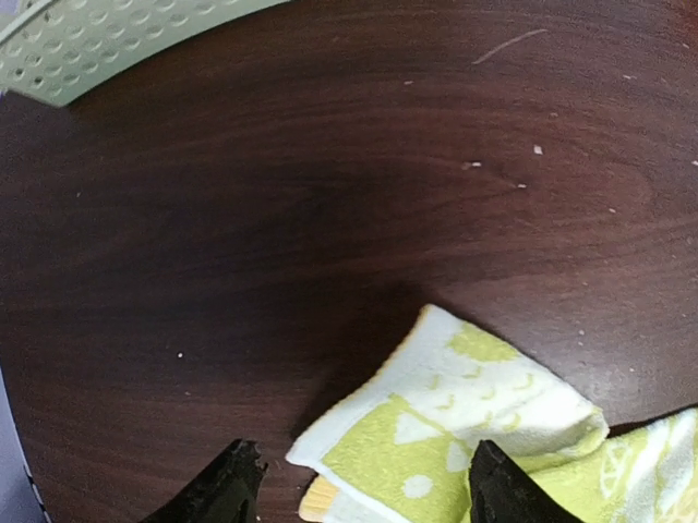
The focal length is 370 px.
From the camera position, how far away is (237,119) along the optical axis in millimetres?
165

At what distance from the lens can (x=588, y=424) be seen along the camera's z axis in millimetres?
150

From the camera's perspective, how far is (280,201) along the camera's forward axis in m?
0.165

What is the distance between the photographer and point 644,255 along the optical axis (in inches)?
6.21

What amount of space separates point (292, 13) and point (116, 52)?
0.100 m

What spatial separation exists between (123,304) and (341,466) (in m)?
0.141

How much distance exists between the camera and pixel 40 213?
0.567 ft

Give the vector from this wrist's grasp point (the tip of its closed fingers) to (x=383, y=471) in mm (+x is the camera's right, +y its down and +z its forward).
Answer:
(11, 42, 65)

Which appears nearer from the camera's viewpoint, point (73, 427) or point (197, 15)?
point (197, 15)

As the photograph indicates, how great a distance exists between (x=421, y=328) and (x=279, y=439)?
3.65 inches

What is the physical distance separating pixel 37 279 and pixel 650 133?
1.263ft

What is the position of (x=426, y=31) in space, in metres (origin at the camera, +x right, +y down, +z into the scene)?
(0.036, -0.125, 0.160)

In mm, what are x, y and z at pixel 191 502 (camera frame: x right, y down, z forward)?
(-35, 48, 61)

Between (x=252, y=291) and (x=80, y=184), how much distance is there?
0.130 metres

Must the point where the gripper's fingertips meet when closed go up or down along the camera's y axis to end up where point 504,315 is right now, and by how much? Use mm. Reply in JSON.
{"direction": "up", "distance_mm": 33}

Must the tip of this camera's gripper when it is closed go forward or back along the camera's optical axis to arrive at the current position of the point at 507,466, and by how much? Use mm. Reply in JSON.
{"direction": "back", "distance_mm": 19}

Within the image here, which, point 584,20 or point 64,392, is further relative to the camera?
point 64,392

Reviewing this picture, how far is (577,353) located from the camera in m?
0.161

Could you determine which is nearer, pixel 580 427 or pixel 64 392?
pixel 580 427

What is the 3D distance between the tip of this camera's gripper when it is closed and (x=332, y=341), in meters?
0.077

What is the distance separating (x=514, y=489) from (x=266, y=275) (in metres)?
0.135

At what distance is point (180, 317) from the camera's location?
169mm

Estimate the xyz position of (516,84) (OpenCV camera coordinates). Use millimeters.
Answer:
(81, -96, 159)

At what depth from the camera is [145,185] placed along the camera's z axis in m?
0.168

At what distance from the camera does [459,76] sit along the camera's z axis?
16.0 centimetres
